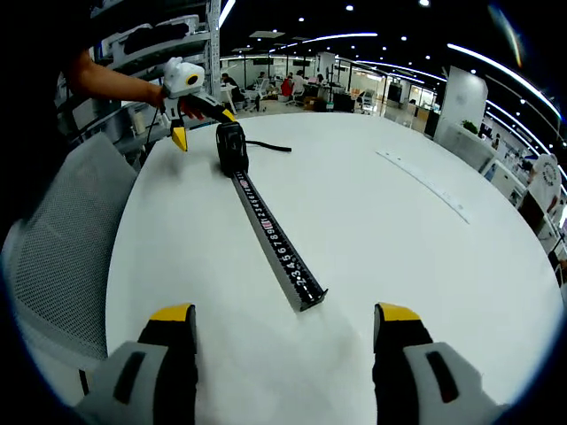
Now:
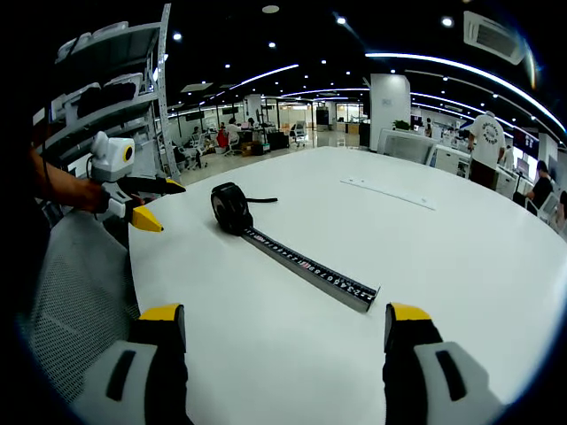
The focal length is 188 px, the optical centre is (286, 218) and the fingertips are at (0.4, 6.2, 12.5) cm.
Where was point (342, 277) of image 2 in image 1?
[295, 255]
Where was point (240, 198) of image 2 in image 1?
[237, 138]
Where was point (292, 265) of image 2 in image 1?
[255, 221]
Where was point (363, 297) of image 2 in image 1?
[303, 292]
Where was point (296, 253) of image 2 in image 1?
[267, 209]
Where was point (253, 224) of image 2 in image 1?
[248, 168]
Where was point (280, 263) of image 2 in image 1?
[247, 215]
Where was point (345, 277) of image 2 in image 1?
[298, 256]
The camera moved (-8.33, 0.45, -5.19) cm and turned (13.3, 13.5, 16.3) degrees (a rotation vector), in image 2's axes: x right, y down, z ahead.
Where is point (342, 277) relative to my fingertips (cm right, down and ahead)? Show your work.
In image 1: (295, 255)
Lens distortion: small
Without the rotation = (295, 255) rotated by (-13.3, -13.5, -16.3) degrees = (267, 306)
Shift in x = 267 − 342 = -75 px
Pixels from centre = 267 − 286 = -19 px
Depth = (focal length × move right − pixels from centre × move ahead) / shift = (188 × (-8.33) − (-19) × (-5.19)) / (-75) = (-1566.04 − 98.61) / (-75) = -1664.65 / (-75) = 22.2 cm
Right of the camera ≈ 7.1 cm
Down from the camera ≈ 7.5 cm
From the fingertips = (right, down, depth) − fingertips = (7.1, 7.5, 22.2) − (0.4, 6.2, 12.5) = (6.7, 1.3, 9.7) cm
Would closing now pinch that exact spot? no
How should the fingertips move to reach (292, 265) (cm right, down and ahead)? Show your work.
In image 1: (255, 221)
Lens distortion: small
Without the rotation = (255, 221) rotated by (-13.3, -13.5, -16.3) degrees = (214, 284)
Shift in x = 214 − 292 = -78 px
Pixels from centre = 214 − 286 = -72 px
Depth = (focal length × move right − pixels from centre × move ahead) / shift = (188 × (-8.33) − (-72) × (-5.19)) / (-78) = (-1566.04 − 373.68) / (-78) = -1939.72 / (-78) = 24.9 cm
Right of the camera = (x − centre x) × depth / focal length = (292 − 286) × 24.9 / 188 = 0.8 cm
Down from the camera = (y − centre y) × depth / focal length = (265 − 218) × 24.9 / 188 = 6.2 cm
From the fingertips = (right, down, depth) − fingertips = (0.8, 6.2, 24.9) − (0.4, 6.2, 12.5) = (0.4, 0.0, 12.4) cm
Would closing now pinch that exact spot? no
